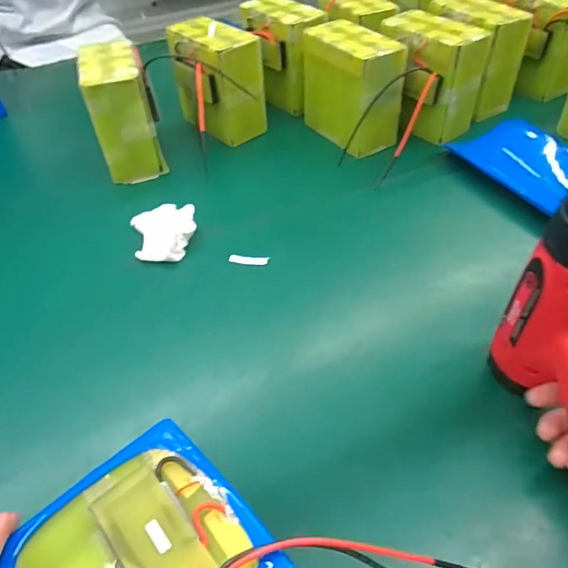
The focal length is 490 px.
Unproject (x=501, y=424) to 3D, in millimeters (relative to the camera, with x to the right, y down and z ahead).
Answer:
(183, 118, 409)

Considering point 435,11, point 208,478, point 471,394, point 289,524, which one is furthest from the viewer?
point 435,11

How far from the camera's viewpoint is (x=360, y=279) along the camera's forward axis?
55.2 cm

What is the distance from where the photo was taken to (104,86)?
0.61 m

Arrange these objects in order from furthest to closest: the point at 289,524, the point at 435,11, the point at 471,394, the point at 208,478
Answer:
the point at 435,11
the point at 471,394
the point at 289,524
the point at 208,478

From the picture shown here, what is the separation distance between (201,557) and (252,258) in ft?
1.16

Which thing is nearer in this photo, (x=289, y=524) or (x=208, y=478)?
(x=208, y=478)

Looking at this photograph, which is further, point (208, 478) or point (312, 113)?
point (312, 113)

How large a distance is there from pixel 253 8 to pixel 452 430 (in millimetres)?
686

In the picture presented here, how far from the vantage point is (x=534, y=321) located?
37.0 centimetres

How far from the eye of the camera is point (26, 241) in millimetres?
654

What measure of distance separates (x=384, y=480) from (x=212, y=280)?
0.28 m

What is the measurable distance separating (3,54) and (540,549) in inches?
48.46

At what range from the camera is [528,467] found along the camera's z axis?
37.7cm

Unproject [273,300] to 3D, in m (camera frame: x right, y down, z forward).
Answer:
(-0.011, 0.019, 0.537)

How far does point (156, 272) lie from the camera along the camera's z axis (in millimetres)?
570

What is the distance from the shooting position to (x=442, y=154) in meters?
0.71

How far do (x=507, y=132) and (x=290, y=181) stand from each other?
13.17 inches

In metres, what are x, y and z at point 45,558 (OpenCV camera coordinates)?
(-0.145, 0.166, 0.294)

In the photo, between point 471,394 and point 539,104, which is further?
point 539,104

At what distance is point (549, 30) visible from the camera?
0.74 metres

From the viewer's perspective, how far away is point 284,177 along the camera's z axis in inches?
27.44

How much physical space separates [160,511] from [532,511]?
10.50 inches
